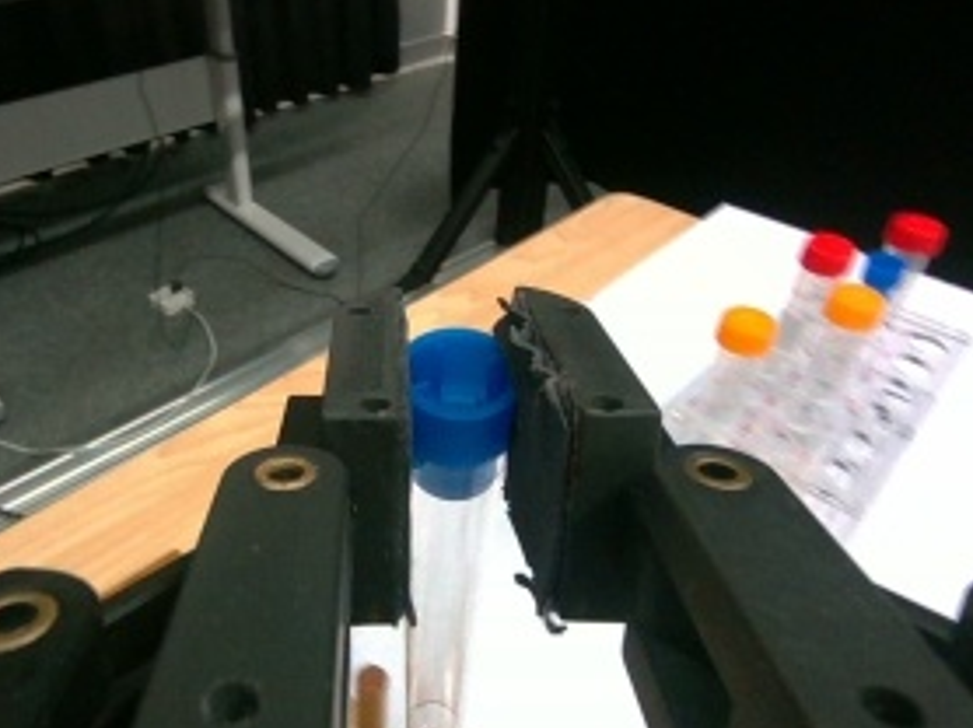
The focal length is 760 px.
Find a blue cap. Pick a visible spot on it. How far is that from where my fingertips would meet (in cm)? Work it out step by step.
Where the fingertips would meet: pixel (449, 380), depth ≈ 11.4 cm
Blue cap: pixel (460, 369), depth ≈ 9.2 cm
Ahead = object depth − fingertip depth = 9.2 − 11.4 = -2.2 cm
Right of the fingertips ≈ -0.1 cm
Down from the fingertips ≈ -0.3 cm
Distance = √(ahead² + right² + down²) = √((-2.2)² + (-0.1)² + (-0.3)²) = 2.2 cm
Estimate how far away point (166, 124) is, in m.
1.698
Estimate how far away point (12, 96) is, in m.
1.781
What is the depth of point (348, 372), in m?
0.082
